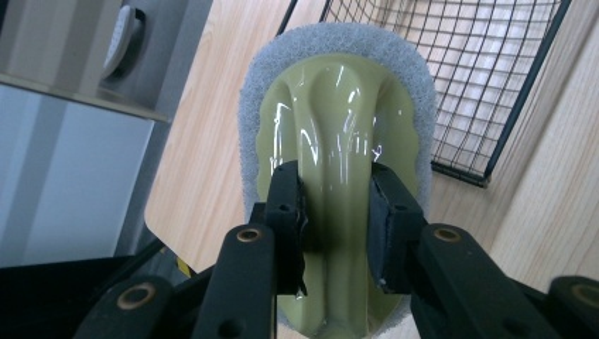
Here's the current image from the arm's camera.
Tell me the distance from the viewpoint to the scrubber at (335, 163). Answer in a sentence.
I'd estimate 8.9 cm.

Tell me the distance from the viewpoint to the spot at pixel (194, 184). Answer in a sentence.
I'd estimate 41.0 cm.

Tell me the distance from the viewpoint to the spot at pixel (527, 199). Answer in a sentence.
I'd estimate 21.9 cm.

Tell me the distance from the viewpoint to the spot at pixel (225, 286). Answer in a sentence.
I'd estimate 5.6 cm.

